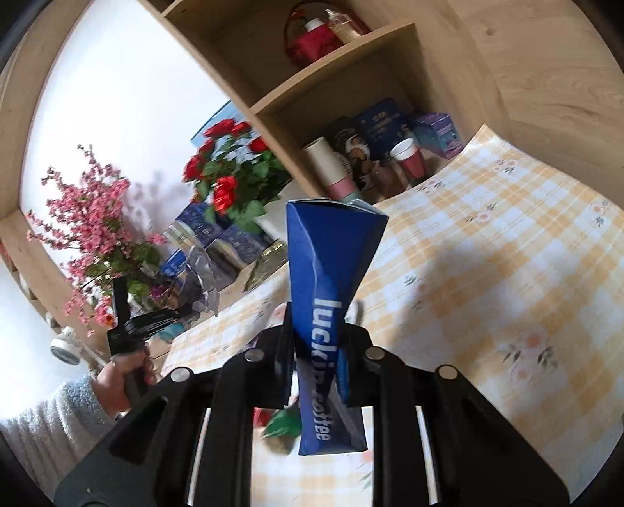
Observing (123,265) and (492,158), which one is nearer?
(492,158)

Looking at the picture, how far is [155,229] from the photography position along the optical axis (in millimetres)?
1015

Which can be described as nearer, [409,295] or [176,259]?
[409,295]

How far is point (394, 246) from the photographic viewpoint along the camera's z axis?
1.366ft

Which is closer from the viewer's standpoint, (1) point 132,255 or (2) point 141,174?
(2) point 141,174

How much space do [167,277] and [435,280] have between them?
3.811 ft

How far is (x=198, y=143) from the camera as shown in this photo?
28.31 inches

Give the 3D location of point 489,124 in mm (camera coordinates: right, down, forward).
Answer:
(421, -298, 396)

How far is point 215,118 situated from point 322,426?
84.7cm

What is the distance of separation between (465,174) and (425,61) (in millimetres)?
293

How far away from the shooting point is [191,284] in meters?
0.40

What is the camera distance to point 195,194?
54.8cm

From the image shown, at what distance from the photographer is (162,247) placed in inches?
42.34

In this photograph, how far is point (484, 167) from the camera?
39.5 cm

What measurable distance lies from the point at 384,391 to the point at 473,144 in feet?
1.95

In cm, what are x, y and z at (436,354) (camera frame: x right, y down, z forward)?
(14.3, 12.0, 23.1)

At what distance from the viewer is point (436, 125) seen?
50.3 centimetres
